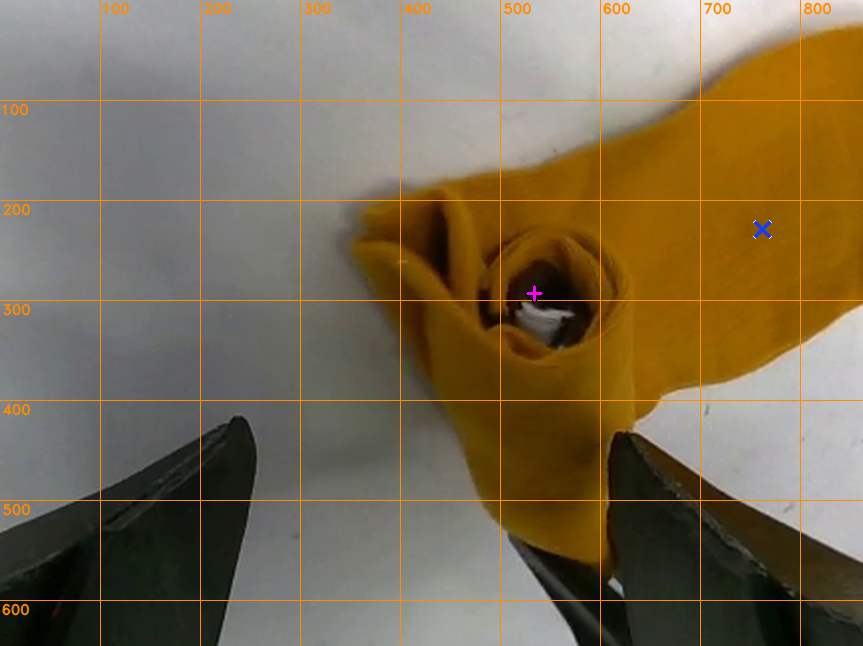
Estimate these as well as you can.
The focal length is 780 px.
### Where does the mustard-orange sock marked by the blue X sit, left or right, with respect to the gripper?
Hmm, right.

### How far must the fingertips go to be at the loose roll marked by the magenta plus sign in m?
approx 0.045 meters

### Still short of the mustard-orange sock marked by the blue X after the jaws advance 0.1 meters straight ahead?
No

